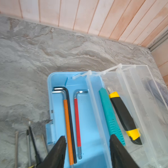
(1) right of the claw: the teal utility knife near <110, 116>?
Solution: yep
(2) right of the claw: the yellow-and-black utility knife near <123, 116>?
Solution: yep
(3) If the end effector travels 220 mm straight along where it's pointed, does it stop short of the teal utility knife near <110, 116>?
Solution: nope
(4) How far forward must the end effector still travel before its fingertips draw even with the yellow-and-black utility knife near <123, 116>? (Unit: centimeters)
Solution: roughly 12.8 cm
